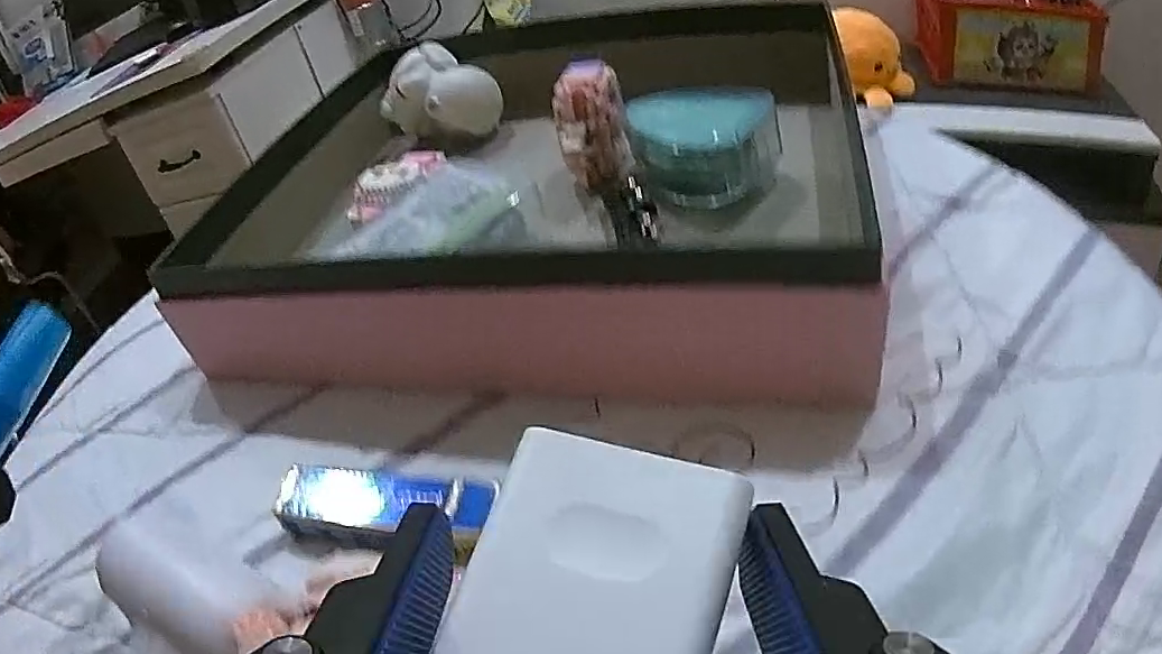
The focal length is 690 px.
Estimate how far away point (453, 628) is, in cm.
9.4
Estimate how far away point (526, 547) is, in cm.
9.8
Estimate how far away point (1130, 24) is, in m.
0.95
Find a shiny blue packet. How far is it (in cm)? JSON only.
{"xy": [370, 506], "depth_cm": 20.1}
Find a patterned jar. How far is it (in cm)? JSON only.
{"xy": [591, 125], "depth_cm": 29.7}
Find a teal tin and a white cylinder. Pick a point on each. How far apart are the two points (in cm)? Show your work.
Teal tin: pixel (706, 147), depth ≈ 27.0 cm
White cylinder: pixel (179, 596), depth ≈ 14.7 cm
Offset across the image ≈ 21.1 cm
Depth offset = 27.0 − 14.7 = 12.3 cm
Distance = √(offset across the image² + depth offset²) = √(21.1² + 12.3²) = 24.4 cm
